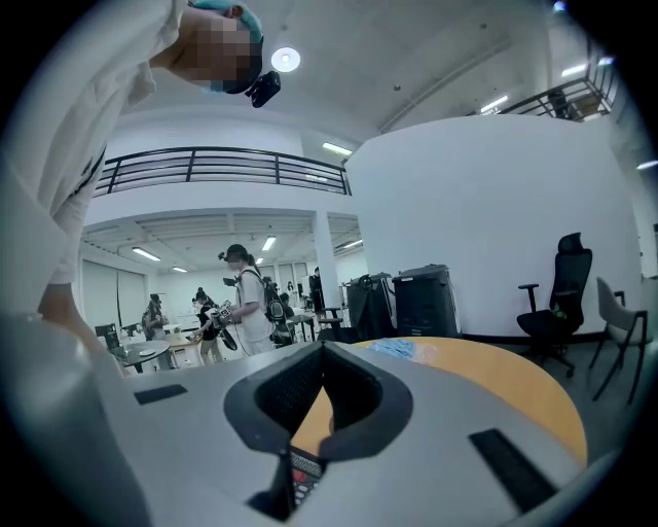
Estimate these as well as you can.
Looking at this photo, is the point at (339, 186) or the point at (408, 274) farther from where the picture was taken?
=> the point at (339, 186)
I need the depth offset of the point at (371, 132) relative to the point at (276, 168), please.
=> ~5.6ft
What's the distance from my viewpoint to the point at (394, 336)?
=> ~6.2ft
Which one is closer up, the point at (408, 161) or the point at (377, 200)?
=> the point at (408, 161)
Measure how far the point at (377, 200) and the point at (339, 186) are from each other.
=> ~3.4ft
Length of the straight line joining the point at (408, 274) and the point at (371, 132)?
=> ~17.2ft
